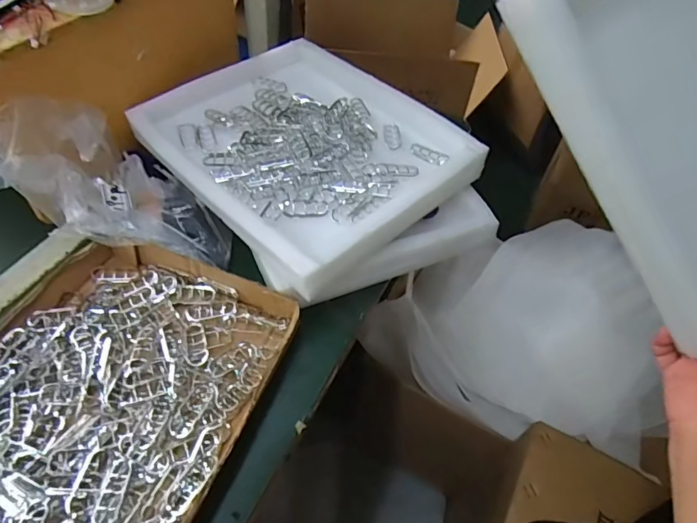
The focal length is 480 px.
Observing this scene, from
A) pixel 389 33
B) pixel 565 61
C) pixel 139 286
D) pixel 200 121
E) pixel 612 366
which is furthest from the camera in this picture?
pixel 389 33

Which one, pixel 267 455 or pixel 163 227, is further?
pixel 163 227

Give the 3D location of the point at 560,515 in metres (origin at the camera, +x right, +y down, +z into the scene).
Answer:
(0.278, 0.334, 0.634)

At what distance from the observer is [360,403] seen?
1013mm

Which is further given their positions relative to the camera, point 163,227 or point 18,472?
point 163,227

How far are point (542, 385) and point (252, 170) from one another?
682mm

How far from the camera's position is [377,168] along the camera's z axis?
1.886 ft

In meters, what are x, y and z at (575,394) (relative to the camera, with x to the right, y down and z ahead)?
(0.411, 0.240, 0.875)

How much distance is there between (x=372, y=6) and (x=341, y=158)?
3.208ft

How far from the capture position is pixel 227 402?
0.46 m

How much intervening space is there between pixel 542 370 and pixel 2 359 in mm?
835

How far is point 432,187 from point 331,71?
0.25 metres

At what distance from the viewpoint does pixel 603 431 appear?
33.22 inches

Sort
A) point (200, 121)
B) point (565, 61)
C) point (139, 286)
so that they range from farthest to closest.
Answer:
point (200, 121), point (139, 286), point (565, 61)

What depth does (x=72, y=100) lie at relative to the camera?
20.57 inches

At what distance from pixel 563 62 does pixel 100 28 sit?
46.9 cm

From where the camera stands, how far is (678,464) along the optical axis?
390mm

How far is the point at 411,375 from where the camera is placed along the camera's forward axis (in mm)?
863

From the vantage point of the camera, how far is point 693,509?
0.37 metres

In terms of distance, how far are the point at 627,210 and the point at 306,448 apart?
0.83m

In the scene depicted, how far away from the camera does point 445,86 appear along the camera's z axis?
1.14 meters

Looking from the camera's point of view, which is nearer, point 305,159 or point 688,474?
point 688,474

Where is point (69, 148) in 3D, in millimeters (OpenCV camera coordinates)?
(-308, -125, 534)
